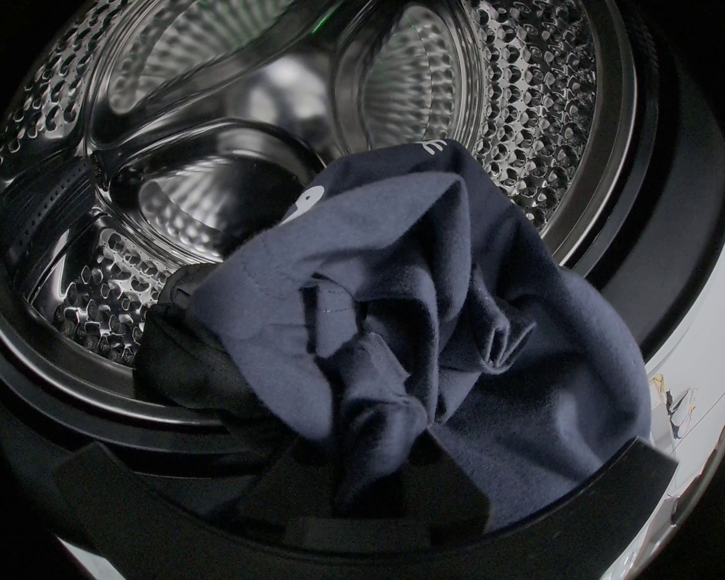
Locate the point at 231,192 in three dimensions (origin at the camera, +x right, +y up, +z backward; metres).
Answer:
(-0.152, 0.113, -0.187)

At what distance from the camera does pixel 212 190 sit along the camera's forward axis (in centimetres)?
17.7

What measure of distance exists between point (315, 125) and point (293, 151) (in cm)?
3.6

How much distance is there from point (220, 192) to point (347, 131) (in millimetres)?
160

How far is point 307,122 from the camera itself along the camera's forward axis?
0.513ft

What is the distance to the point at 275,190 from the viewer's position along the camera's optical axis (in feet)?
0.665

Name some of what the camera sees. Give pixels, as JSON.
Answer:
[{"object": "perforated drum", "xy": [528, 90]}]

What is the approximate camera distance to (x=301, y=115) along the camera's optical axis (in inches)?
5.84

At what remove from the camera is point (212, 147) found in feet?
0.456

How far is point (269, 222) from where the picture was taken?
9.11 inches

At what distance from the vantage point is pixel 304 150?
0.586 feet

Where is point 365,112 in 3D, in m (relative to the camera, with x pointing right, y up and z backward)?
(0.004, 0.190, -0.165)

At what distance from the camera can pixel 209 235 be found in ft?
0.730
